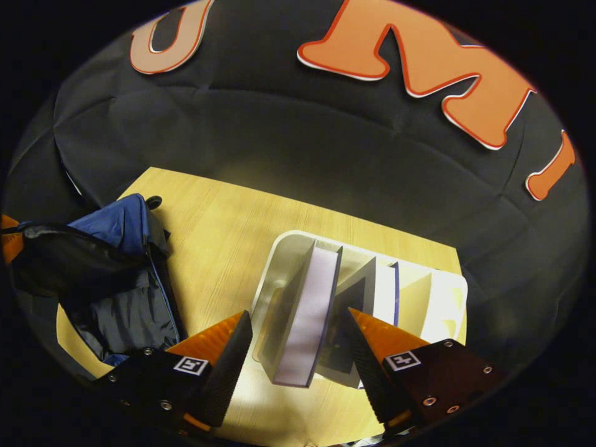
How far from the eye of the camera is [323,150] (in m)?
0.358

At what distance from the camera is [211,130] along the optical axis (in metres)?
0.359

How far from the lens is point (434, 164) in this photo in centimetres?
30.3

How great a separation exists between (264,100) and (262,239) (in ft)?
1.090

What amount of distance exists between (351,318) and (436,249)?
587mm

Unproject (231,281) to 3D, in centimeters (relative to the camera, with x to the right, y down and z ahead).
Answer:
(-13.6, 13.5, 38.1)

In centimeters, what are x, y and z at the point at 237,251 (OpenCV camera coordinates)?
(-13.4, 7.1, 42.5)

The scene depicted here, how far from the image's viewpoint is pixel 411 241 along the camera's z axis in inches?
21.36

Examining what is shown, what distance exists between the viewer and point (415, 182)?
36.6 cm

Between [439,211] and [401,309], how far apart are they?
0.985 ft

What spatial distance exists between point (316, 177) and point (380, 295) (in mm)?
333

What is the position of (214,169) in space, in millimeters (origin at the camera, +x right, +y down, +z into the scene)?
(-218, -163, 479)

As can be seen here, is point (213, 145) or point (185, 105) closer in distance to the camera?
point (185, 105)

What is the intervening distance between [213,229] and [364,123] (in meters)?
0.404

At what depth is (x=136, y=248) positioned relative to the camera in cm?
28.2

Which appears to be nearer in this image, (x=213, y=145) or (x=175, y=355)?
(x=175, y=355)

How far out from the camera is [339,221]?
53.3 cm

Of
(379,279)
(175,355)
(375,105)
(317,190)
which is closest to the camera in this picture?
(175,355)

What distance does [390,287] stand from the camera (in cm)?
18.3

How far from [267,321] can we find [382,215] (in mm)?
410

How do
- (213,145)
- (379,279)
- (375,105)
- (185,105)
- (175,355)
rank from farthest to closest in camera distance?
(213,145)
(185,105)
(375,105)
(379,279)
(175,355)

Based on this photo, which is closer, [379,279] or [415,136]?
[379,279]

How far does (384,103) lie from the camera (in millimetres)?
228
